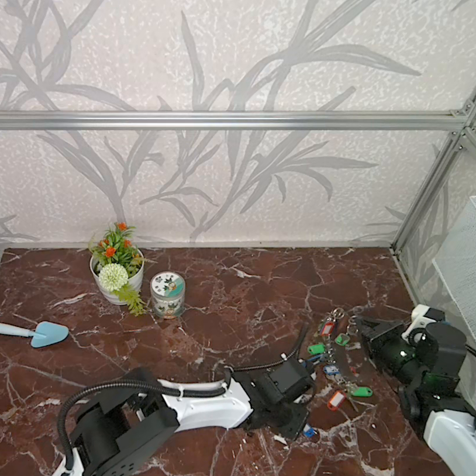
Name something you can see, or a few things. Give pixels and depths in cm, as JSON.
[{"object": "printed snack jar", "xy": [167, 288], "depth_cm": 103.4}, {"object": "potted artificial flower plant", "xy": [117, 261], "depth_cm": 100.6}]
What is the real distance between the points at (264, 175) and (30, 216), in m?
0.652
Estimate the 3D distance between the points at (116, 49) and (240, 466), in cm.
87.6
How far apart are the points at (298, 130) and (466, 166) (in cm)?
40.3
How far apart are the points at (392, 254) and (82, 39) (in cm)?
98.8
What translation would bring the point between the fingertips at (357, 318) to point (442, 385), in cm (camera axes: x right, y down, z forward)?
4.5, 8.7, -20.2
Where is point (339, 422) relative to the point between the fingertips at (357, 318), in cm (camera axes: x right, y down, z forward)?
-1.6, 22.5, 5.4
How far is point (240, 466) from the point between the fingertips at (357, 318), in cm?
37.5
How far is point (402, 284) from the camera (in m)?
1.165
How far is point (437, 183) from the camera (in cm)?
108.5
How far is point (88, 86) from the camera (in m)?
0.932
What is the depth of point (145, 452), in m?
0.533
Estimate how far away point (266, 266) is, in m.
1.199
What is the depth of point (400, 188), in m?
1.148
